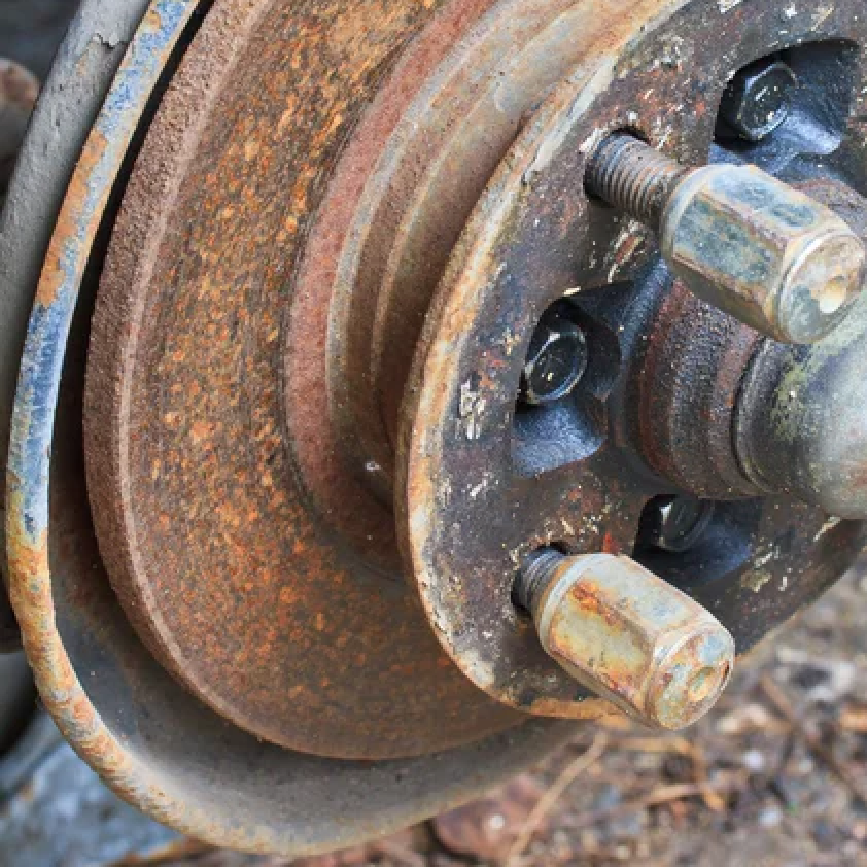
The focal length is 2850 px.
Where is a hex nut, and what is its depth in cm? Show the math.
Position in the image: (631, 637)
Endpoints: (536, 573), (719, 695)
Span in the image = √((719 - 536)² + (695 - 573)²) = 220 px
Physical span ≈ 3.9 cm
Depth = focal length × physical span / span in the image = 2850 × 3.9 / 220 = 50.5 cm
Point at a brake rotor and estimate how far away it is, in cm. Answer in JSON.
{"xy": [365, 165], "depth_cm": 51.7}
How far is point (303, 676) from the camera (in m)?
0.556
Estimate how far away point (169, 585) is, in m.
0.521
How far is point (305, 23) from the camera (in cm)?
49.2
